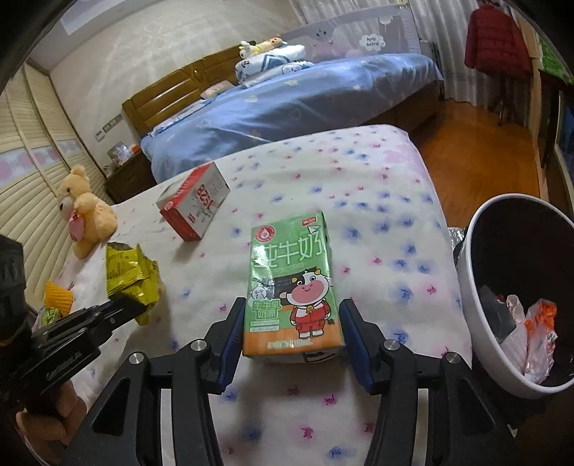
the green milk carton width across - 42 millimetres
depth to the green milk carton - 105 millimetres
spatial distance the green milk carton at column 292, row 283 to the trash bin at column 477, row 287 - 129 millimetres
